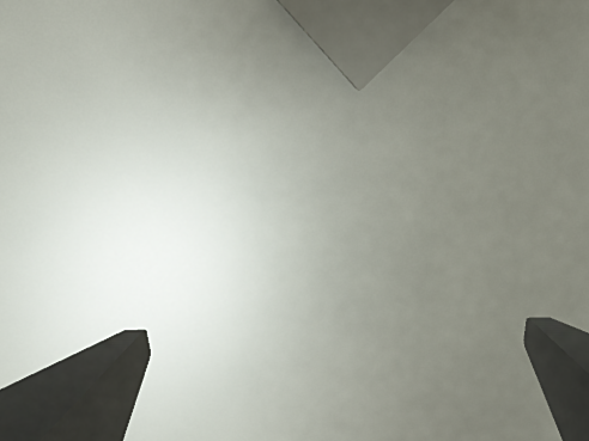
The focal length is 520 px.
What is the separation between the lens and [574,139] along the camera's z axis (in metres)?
0.22

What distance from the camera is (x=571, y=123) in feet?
0.72

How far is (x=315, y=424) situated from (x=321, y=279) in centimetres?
8.1

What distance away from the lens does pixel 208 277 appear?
233 millimetres

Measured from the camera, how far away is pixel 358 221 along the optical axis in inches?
9.02

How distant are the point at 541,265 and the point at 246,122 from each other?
154 millimetres

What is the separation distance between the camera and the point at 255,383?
25.3cm

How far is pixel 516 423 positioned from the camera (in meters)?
0.27

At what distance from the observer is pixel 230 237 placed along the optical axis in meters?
0.23

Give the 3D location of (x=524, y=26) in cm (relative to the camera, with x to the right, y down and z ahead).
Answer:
(9.4, -7.9, 20.6)

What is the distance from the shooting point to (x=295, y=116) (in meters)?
0.21

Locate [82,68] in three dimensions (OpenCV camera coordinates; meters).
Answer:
(-0.080, -0.057, 0.201)

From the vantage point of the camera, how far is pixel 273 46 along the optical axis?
0.20 m

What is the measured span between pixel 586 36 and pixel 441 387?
177mm

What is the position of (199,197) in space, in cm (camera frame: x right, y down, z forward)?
(-4.0, -1.0, 22.1)
